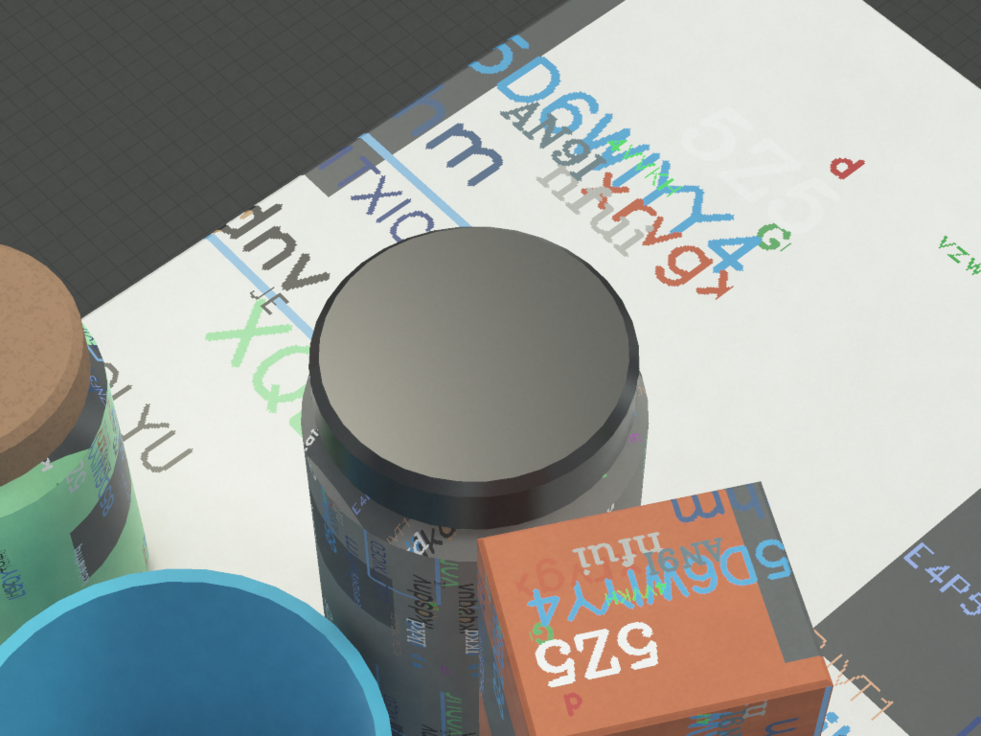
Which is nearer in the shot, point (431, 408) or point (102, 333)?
point (431, 408)

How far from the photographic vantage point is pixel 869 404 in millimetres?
597

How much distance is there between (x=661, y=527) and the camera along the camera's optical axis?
0.350 m

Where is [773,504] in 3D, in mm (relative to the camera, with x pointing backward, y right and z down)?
(-580, 70, 34)

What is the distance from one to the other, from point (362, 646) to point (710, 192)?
0.212 m

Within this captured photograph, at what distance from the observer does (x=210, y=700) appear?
0.511 m

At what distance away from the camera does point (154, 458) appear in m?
0.588

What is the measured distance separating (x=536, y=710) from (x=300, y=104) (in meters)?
1.170

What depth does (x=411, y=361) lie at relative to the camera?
1.402ft

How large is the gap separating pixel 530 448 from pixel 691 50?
0.275 metres

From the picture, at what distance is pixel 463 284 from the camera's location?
1.435ft

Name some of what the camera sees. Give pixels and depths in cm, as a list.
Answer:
- jar (458, 442): 41.7 cm

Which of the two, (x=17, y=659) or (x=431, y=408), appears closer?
(x=431, y=408)

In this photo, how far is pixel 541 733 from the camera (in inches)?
13.03

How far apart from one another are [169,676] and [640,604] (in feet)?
0.606

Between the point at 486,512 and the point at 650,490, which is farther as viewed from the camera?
the point at 650,490

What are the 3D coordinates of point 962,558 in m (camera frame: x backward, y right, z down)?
(-0.571, 0.115, 0.046)

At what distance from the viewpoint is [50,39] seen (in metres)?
1.508
